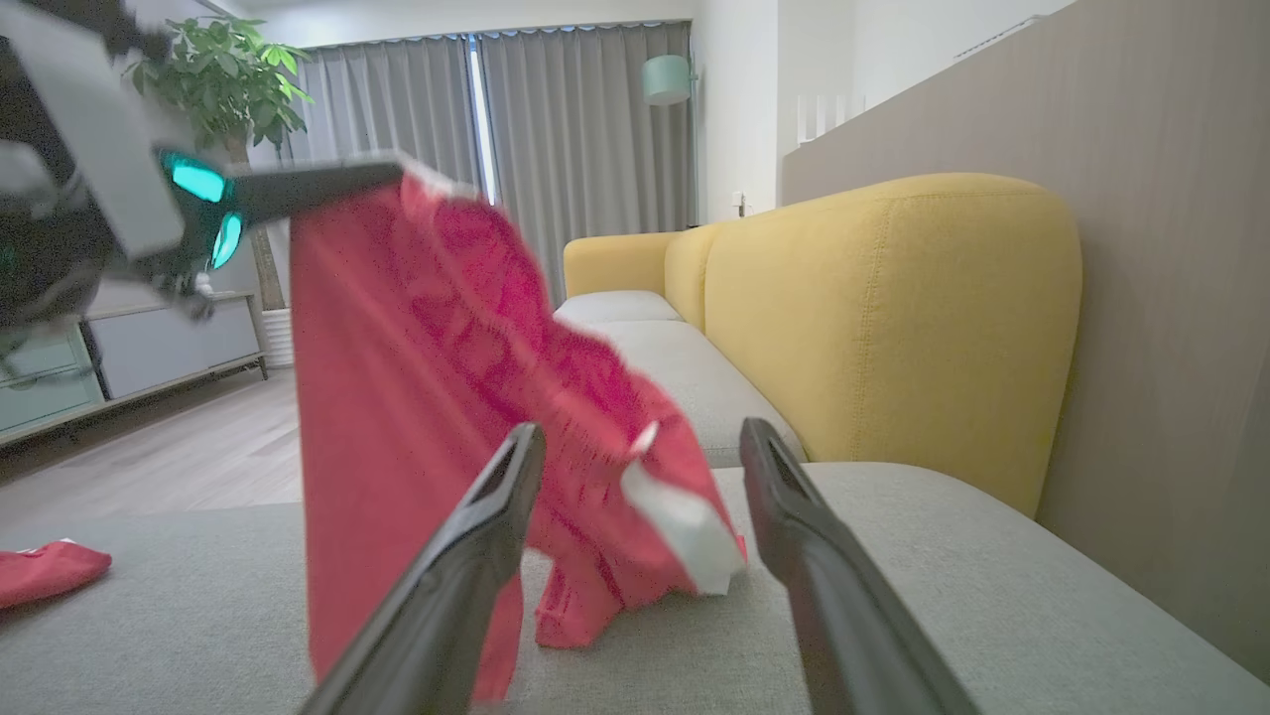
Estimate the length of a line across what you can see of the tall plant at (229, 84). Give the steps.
Actual size ≈ 63.3 cm
Endpoints: (193, 128), (265, 41)
Apparent size = √((265 − 193)² + (128 − 41)²) = 113 px
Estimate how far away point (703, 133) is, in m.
3.104
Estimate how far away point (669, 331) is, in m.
1.453
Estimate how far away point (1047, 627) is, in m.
0.294
